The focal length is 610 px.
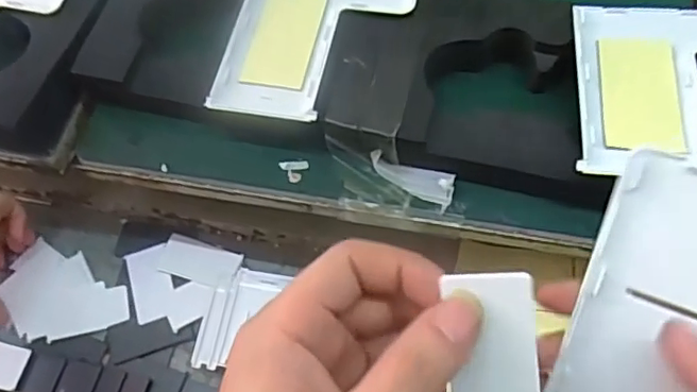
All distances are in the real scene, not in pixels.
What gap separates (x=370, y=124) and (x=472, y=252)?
13.8 cm

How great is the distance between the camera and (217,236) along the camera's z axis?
0.48m

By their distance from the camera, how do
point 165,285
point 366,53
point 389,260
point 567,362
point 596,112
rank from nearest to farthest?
1. point 389,260
2. point 567,362
3. point 596,112
4. point 366,53
5. point 165,285

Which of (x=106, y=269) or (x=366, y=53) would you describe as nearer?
(x=366, y=53)

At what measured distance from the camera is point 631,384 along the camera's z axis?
24.7 cm

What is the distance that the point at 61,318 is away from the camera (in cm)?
45.4

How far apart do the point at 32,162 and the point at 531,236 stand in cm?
32.8

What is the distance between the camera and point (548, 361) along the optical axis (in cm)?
25.7

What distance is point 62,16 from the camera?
1.349 feet

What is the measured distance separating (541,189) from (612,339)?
4.76 inches

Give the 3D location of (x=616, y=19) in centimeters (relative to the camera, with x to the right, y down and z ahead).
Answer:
(16.5, -10.9, 37.9)

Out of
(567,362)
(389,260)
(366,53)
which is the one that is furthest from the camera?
(366,53)

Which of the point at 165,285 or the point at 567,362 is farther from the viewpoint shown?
the point at 165,285

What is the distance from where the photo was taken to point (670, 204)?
23.7cm

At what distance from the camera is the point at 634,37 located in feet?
1.22

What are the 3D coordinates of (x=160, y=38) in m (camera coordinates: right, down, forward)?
(-0.128, -0.107, 0.407)

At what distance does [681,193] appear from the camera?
0.23 meters

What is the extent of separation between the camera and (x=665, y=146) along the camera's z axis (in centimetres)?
33.5

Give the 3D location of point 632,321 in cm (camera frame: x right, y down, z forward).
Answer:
(11.2, 4.9, 24.5)

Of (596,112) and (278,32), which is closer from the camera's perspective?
(596,112)

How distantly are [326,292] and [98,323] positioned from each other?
0.31 meters

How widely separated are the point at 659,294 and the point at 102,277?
1.270 feet

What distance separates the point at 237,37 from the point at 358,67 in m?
0.08
